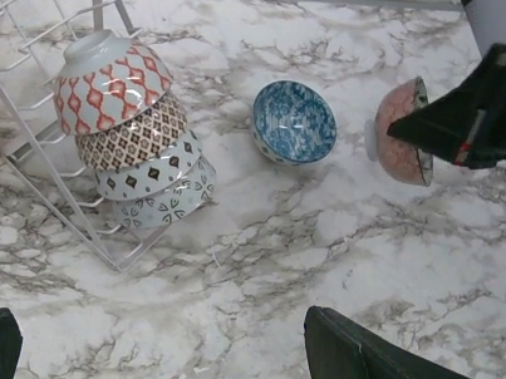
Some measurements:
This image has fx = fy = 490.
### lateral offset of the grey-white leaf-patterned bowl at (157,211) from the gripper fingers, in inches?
Left: 0.7 inches.

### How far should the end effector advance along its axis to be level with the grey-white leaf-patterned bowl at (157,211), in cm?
Roughly 25.7 centimetres.

